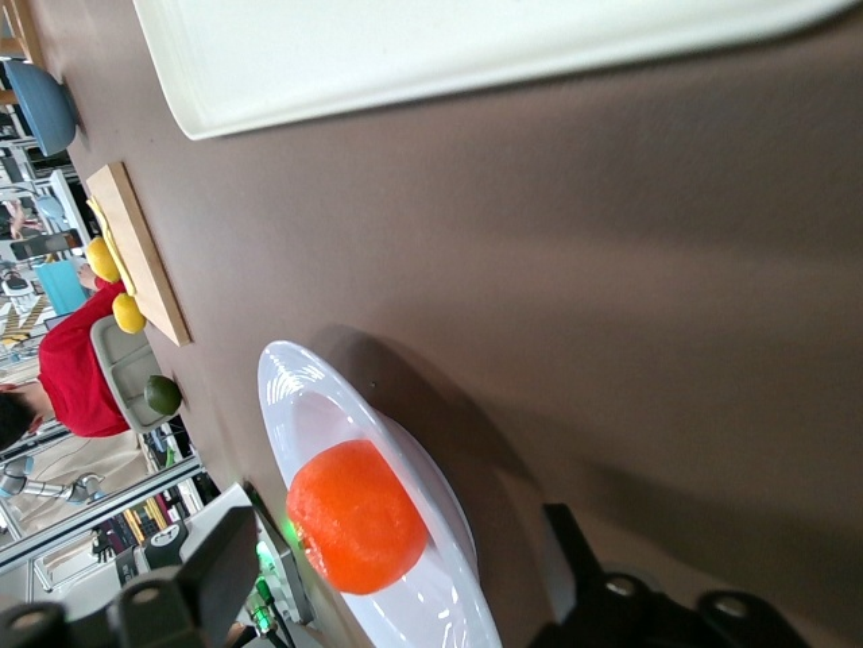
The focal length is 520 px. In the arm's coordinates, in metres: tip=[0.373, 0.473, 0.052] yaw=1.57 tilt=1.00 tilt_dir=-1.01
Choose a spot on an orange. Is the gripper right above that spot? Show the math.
Orange: at (353, 516)
Where the gripper would land: (513, 443)
Error right in the image ≈ -0.052 m
Error up in the image ≈ -0.060 m
Image right, in the arm's axes = (cos(yaw), sin(yaw)) = (cos(1.57), sin(1.57)) = (0.001, 1.000)
Image up, in the arm's axes = (-sin(yaw), cos(yaw)) = (-1.000, 0.001)
Move = error right × image right + error up × image up = -0.052 × (0.001, 1.000) + (-0.060) × (-1.000, 0.001) = (0.060, -0.052) m
Goal = tip + move = (0.373, 0.473) + (0.060, -0.052) = (0.433, 0.421) m
Length of the move = √(0.060² + (-0.052)²) = 0.079 m
Lined up (within 0.02 m)? 0.079 ≥ 0.02, so no
